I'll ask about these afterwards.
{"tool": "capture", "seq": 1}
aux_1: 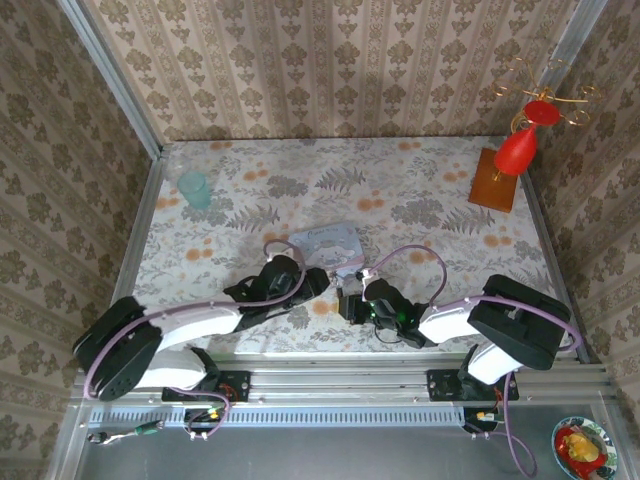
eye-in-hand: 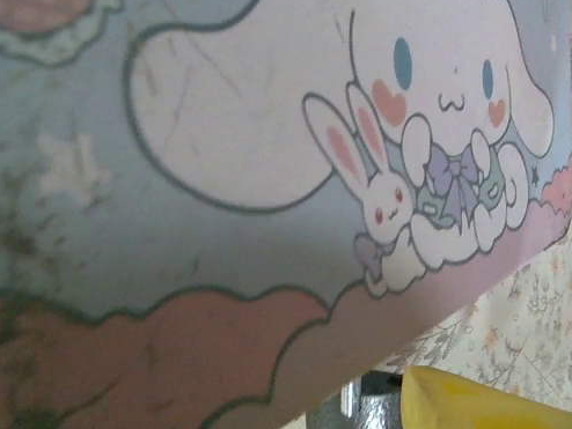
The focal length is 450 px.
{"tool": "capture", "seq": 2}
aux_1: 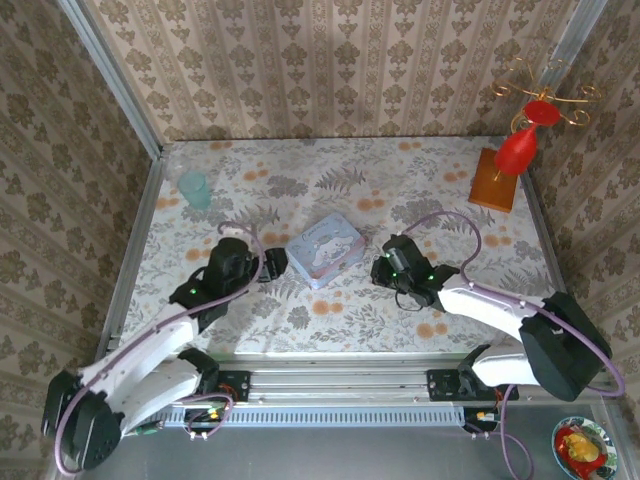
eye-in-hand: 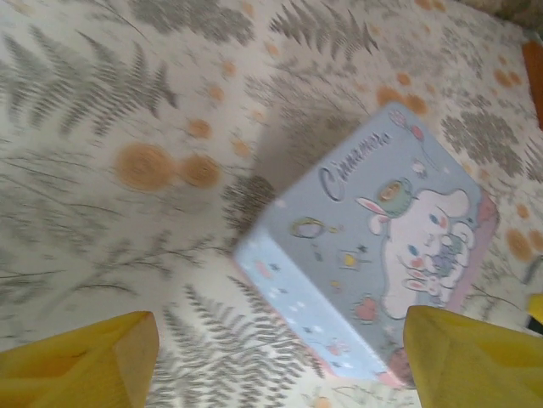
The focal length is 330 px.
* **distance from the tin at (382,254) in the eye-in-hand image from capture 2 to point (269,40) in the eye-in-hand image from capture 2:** 26.3 cm.
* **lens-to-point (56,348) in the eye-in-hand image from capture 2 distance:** 7.2 cm.
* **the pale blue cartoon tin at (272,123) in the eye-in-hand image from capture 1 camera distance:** 5.2 cm.
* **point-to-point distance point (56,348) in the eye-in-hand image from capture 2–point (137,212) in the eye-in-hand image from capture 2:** 16.4 cm.
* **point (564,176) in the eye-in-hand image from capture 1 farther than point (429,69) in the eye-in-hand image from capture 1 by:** 5.8 cm.
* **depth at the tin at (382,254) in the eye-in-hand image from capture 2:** 20.0 cm.
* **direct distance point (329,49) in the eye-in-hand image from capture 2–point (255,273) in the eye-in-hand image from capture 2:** 28.9 cm.
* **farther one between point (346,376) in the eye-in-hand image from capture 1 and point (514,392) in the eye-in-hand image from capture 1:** Point (514,392) in the eye-in-hand image from capture 1.
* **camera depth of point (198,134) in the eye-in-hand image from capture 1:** 4.4 cm.
